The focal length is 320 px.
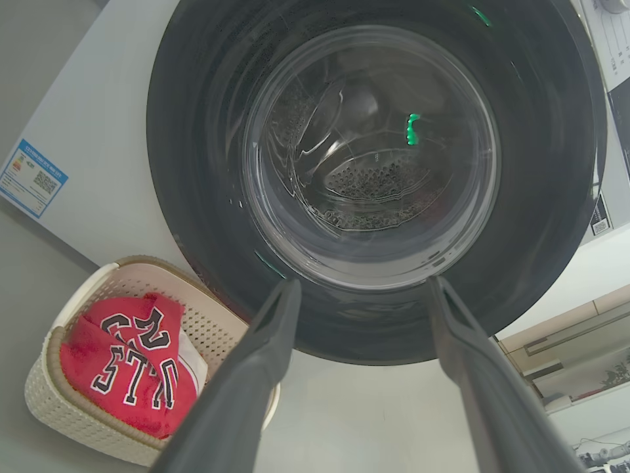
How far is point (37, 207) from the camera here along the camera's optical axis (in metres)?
0.454

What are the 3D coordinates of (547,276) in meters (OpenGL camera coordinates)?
(0.254, -0.045, -0.326)

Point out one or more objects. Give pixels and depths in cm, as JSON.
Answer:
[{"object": "basket", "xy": [54, 401], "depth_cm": 31.1}, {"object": "door", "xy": [200, 165], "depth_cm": 37.5}]

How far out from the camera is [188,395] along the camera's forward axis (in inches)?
16.27

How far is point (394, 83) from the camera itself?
1.171ft

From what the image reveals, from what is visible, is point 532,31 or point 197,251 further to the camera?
point 197,251

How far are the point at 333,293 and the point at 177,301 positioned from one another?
9.10 inches

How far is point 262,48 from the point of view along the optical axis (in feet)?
1.074

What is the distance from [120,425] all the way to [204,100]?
31.9 centimetres

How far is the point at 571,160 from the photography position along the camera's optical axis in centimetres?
30.0

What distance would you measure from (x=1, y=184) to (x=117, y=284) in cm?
19.4

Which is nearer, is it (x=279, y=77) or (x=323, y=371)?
(x=279, y=77)

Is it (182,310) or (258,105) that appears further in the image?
(182,310)

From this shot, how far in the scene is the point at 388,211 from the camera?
43.8 cm

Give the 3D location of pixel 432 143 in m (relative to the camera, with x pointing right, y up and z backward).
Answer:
(0.144, 0.113, -0.383)

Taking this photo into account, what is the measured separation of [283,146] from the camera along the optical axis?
405 millimetres

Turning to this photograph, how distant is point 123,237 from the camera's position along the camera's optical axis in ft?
1.539

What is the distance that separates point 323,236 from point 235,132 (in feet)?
0.576
